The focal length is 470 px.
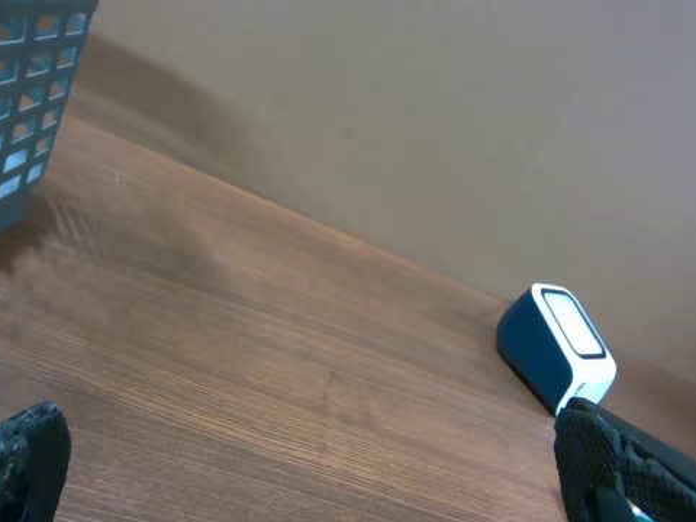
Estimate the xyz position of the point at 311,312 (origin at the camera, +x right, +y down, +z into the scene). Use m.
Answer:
(-0.036, 0.049, 0.447)

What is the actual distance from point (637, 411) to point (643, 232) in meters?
0.231

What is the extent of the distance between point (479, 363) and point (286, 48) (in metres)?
0.410

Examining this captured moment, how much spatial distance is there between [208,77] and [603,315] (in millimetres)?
638

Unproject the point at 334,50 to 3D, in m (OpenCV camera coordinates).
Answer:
(-0.016, -0.241, 0.536)

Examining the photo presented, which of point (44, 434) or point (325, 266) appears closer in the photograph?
point (44, 434)

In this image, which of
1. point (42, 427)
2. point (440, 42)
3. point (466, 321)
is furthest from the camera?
point (466, 321)

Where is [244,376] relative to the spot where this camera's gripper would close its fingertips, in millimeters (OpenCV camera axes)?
(-68, 50, 244)

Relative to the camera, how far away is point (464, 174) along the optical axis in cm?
60.9

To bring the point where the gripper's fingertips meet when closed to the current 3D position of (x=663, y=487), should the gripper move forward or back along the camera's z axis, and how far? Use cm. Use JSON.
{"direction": "back", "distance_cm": 2.7}

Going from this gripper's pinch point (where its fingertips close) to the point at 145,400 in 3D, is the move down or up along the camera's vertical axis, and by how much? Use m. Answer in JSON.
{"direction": "down", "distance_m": 0.053}

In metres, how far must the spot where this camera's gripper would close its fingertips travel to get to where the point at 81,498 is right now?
0.194

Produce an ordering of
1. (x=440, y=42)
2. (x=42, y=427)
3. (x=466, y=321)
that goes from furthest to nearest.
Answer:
(x=466, y=321) > (x=440, y=42) > (x=42, y=427)

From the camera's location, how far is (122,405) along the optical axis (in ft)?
0.891

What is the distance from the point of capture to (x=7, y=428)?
7.6 cm

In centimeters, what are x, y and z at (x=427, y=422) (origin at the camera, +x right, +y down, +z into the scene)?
(6.4, 13.3, 39.3)

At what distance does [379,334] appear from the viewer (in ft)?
1.543

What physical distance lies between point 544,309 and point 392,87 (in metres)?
0.300

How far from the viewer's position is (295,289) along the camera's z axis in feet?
1.535

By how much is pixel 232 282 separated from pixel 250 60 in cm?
27.6

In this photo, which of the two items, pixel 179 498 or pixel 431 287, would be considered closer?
pixel 179 498

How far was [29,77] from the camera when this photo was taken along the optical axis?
0.870 ft

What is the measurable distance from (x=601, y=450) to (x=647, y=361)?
805 millimetres

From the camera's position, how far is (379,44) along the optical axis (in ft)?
1.752

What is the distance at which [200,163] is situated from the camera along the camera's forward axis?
596 mm

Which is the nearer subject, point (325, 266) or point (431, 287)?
point (325, 266)

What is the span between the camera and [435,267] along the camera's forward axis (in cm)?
67.4
